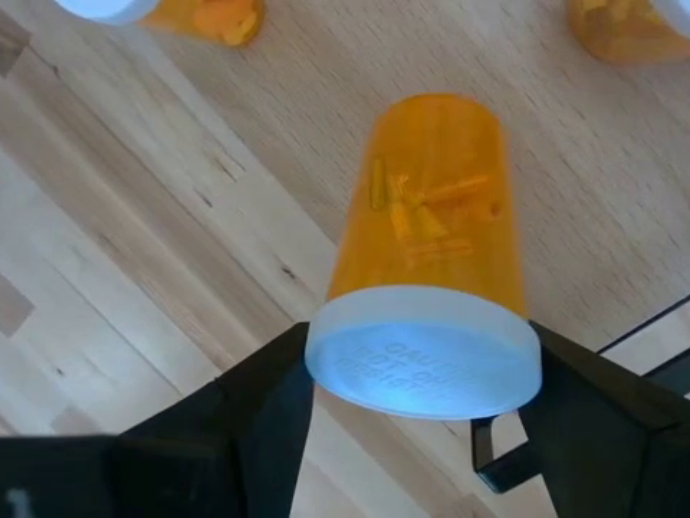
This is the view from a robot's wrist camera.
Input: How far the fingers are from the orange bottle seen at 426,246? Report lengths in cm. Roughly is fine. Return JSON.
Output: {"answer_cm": 3}
